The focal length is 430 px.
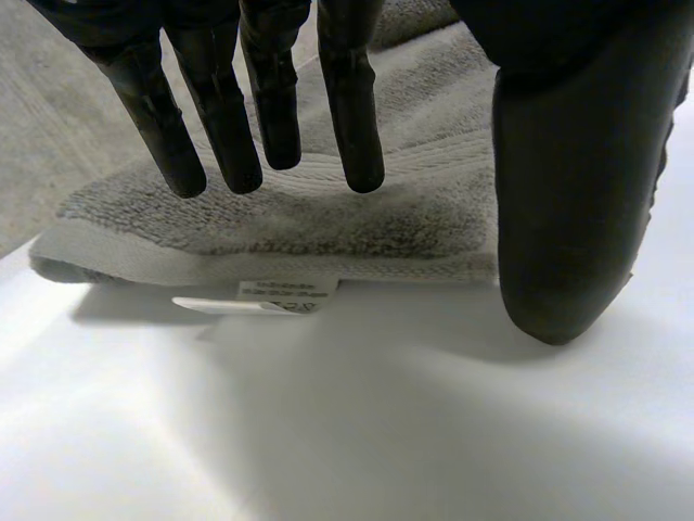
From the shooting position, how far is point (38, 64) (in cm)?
48.6

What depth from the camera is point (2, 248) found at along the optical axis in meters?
0.48

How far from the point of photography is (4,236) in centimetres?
48.5

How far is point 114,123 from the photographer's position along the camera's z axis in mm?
546

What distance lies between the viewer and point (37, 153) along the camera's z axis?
0.50 m

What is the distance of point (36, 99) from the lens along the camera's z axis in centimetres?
48.9

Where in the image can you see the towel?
[326,217]

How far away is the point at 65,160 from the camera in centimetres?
51.6

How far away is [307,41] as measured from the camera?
726mm
